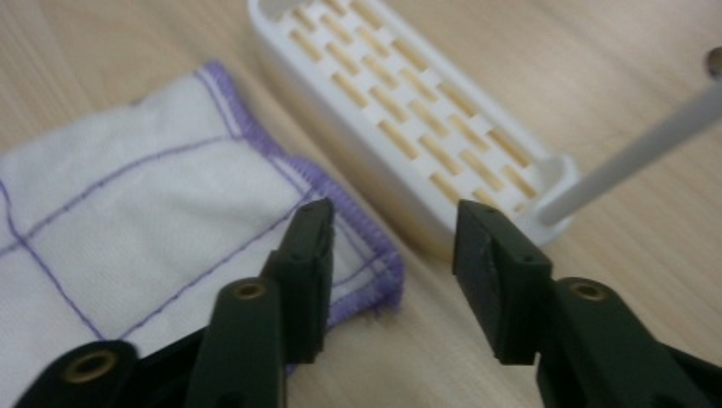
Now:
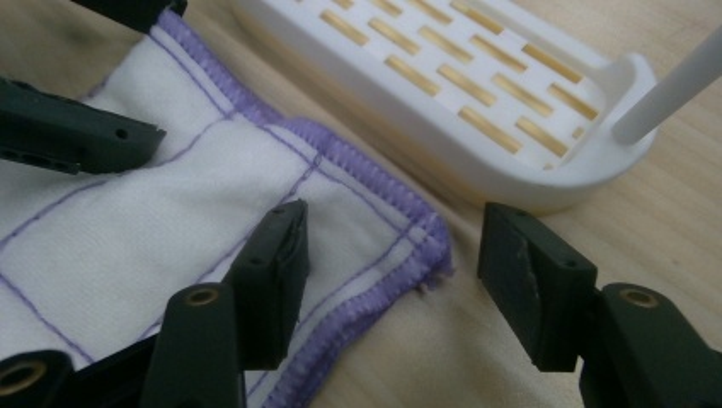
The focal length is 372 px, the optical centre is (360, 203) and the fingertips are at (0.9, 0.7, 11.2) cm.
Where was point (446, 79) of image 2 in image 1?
[425, 147]
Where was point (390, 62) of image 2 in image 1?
[382, 126]
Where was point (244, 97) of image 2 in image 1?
[254, 130]
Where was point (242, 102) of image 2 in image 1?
[251, 133]
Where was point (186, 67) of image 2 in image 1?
[215, 96]
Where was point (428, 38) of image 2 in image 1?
[415, 111]
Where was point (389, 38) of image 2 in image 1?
[384, 106]
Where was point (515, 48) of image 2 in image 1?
[482, 131]
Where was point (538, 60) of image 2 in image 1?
[499, 144]
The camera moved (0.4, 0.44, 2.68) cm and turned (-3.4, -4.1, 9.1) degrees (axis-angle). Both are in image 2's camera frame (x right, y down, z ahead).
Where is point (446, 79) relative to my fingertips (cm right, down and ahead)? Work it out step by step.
Match in image 1: (425, 147)
Lens distortion: small
Without the rotation = (425, 147) rotated by (3.4, 4.1, -9.1) degrees = (442, 111)
Disparity in y = 111 − 79 = 32 px
Pixels from centre = 111 − 203 = -92 px
Depth = (focal length × move down − pixels from centre × move ahead) ÷ disparity = (372 × 0.44 − (-92) × 2.68) ÷ 32 = (163.68 − (-246.56)) ÷ 32 = 410.24 ÷ 32 = 12.8 cm
Right of the camera = (x − centre x) × depth ÷ focal length = (446 − 360) × 12.8 ÷ 372 = 3.0 cm
Down from the camera = (y − centre y) × depth ÷ focal length = (79 − 203) × 12.8 ÷ 372 = -4.3 cm
Offset = (right, down, depth) − fingertips = (3.0, -4.3, 12.8) − (0.9, 0.7, 11.2) = (2.1, -5.0, 1.6) cm
Between the fingers? no
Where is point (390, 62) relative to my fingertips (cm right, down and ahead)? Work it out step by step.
Match in image 1: (382, 126)
Lens distortion: small
Without the rotation = (382, 126) rotated by (3.4, 4.1, -9.1) degrees = (395, 98)
Disparity in y = 98 − 62 = 36 px
Pixels from centre = 98 − 203 = -105 px
Depth = (focal length × move down − pixels from centre × move ahead) ÷ disparity = (372 × 0.44 − (-105) × 2.68) ÷ 36 = (163.68 − (-281.4)) ÷ 36 = 445.08 ÷ 36 = 12.4 cm
Right of the camera = (x − centre x) × depth ÷ focal length = (390 − 360) × 12.4 ÷ 372 = 1.0 cm
Down from the camera = (y − centre y) × depth ÷ focal length = (62 − 203) × 12.4 ÷ 372 = -4.7 cm
Offset = (right, down, depth) − fingertips = (1.0, -4.7, 12.4) − (0.9, 0.7, 11.2) = (0.1, -5.4, 1.2) cm
Between the fingers? no
